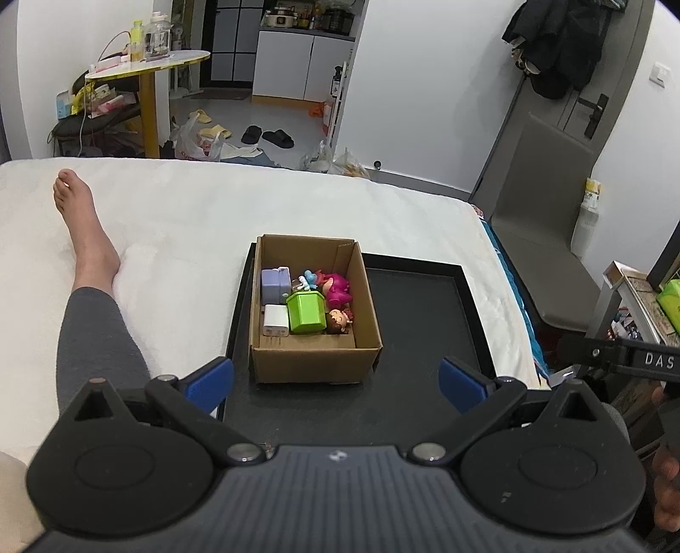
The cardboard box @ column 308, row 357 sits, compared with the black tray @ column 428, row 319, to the left in the photo.
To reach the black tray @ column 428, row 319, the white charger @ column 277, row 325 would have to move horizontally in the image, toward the right.
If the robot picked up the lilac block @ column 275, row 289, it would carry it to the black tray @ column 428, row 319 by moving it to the right in the frame.
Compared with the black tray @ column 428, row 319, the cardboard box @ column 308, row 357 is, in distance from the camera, closer.
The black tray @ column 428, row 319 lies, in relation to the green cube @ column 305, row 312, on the right side of it in the image.
